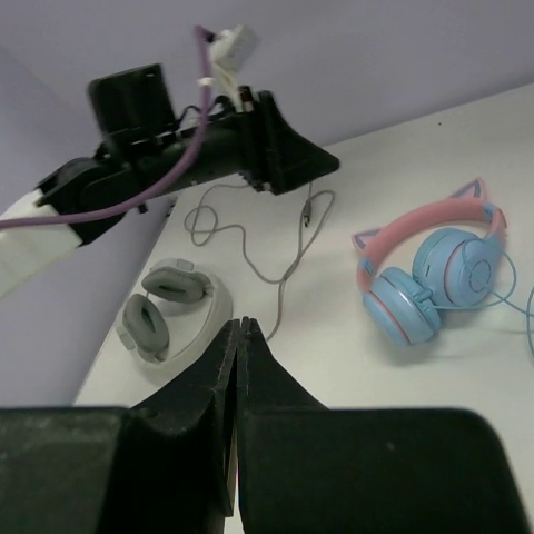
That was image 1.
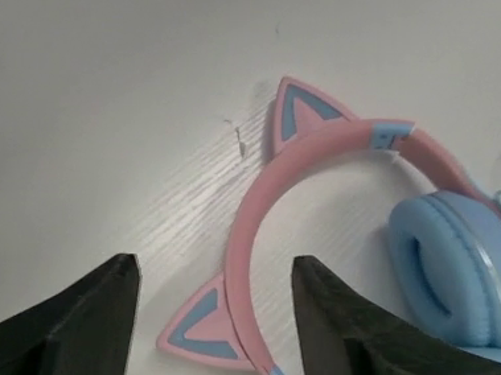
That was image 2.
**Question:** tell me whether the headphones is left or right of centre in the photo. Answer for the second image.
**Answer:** right

